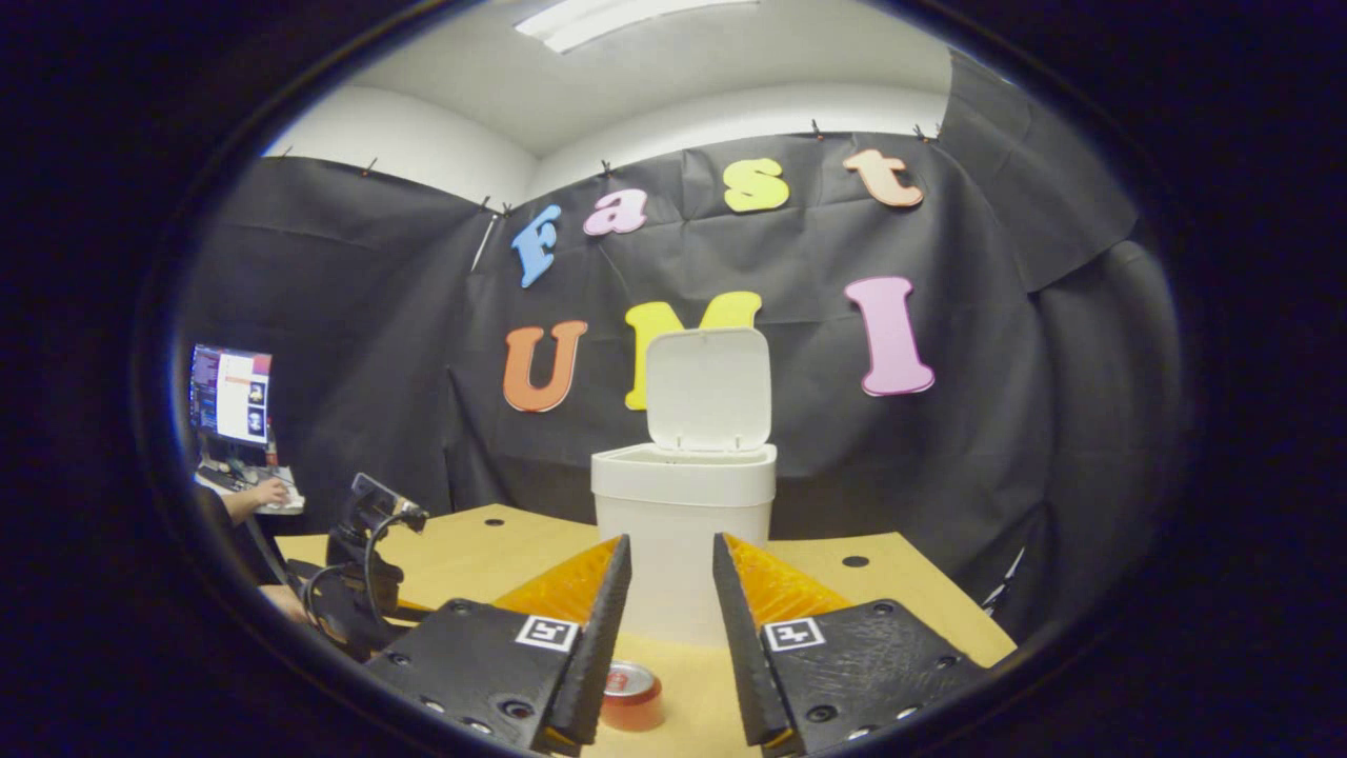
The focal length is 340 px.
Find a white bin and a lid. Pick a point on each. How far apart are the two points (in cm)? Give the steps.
White bin: at (685, 487), depth ≈ 31.1 cm
Lid: at (708, 370), depth ≈ 50.2 cm
Offset across the image ≈ 14.7 cm
Depth offset = 50.2 - 31.1 = 19.1 cm
Straight-line distance = sqrt(offset across the image^2 + depth offset^2) = sqrt(14.7^2 + 19.1^2) = 24.1 cm
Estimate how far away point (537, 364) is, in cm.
95.4
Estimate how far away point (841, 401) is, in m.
0.65
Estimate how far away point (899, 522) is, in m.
0.59
